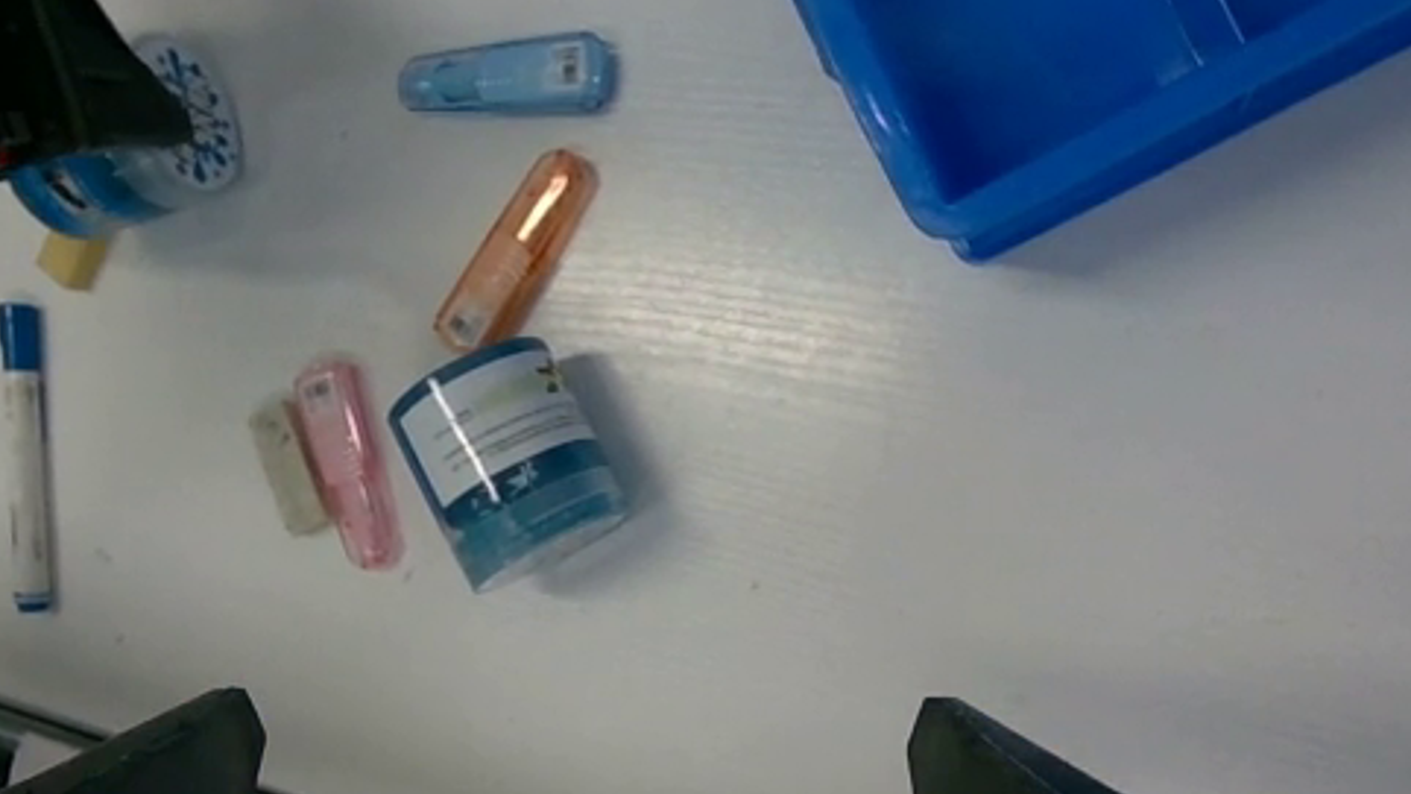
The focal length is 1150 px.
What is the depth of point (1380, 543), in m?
0.346
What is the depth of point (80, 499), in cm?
53.1
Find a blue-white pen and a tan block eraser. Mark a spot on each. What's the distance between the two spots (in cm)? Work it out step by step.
Blue-white pen: pixel (21, 323), depth ≈ 52.3 cm
Tan block eraser: pixel (74, 259), depth ≈ 50.4 cm
Gap across the image ≈ 4.1 cm
Depth gap = 52.3 − 50.4 = 1.9 cm
Distance = √(gap across the image² + depth gap²) = √(4.1² + 1.9²) = 4.5 cm
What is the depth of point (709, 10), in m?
0.401
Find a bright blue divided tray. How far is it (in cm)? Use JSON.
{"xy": [1043, 39], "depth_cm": 36.2}
